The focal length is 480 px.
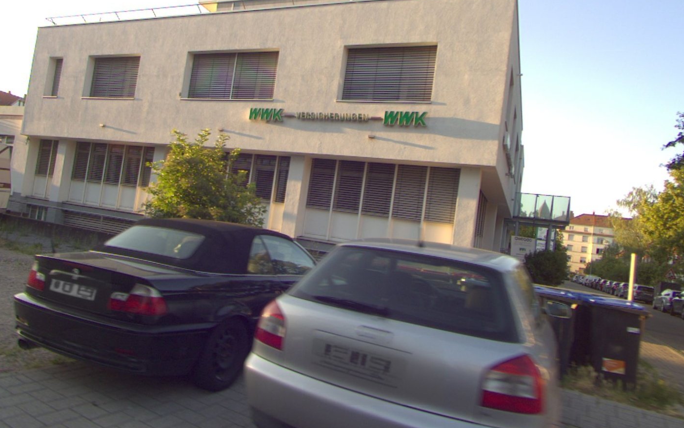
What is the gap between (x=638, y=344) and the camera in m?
6.02

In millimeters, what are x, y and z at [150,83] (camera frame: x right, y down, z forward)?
(-7357, -4842, 18042)

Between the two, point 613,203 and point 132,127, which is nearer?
point 132,127

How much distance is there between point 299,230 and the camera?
629 inches

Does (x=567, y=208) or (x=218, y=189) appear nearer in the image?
(x=218, y=189)

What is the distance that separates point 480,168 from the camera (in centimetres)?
1377

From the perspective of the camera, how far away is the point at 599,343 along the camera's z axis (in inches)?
244

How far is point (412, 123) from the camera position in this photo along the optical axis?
1424cm

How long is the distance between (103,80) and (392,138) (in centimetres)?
1291

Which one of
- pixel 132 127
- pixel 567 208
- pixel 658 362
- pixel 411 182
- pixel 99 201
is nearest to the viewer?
pixel 658 362

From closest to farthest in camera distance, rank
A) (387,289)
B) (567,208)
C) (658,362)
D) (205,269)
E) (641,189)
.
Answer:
(387,289)
(205,269)
(658,362)
(567,208)
(641,189)

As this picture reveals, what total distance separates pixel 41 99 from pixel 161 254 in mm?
20582

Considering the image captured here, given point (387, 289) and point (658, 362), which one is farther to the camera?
point (658, 362)

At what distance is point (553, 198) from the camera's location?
2818cm

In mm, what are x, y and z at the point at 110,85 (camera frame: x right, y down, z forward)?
(-9636, -5142, 19320)

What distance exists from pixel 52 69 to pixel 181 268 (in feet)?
69.8

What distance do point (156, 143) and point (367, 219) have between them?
8514mm

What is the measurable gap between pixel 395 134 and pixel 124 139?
10.8 m

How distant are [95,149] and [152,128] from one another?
164 inches

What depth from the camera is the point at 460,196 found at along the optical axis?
14015 millimetres

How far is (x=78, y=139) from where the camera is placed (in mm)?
19148

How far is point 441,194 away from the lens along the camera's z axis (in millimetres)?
14646

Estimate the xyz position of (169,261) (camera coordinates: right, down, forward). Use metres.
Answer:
(-1.42, 0.38, 3.88)
